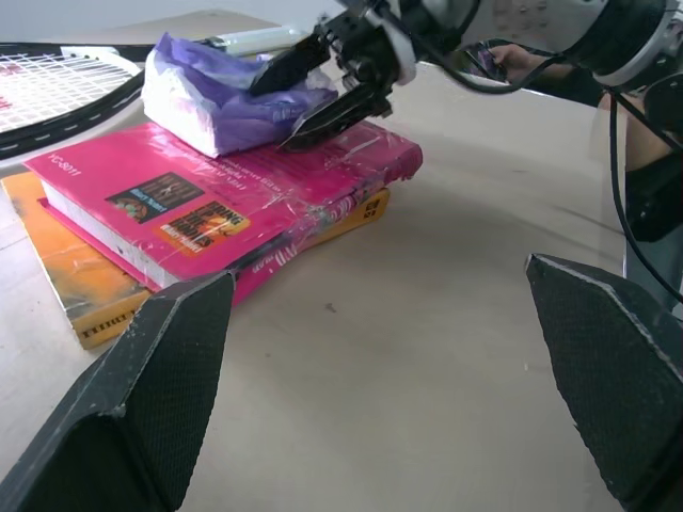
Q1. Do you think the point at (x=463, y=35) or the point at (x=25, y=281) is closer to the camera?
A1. point at (x=25, y=281)

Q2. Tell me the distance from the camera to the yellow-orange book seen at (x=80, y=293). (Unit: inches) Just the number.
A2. 8.4

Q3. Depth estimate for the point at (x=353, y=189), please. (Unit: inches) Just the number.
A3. 11.0

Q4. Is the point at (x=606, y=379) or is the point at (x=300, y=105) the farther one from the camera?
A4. point at (x=300, y=105)

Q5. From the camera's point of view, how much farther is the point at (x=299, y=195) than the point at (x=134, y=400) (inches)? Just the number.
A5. 8.1

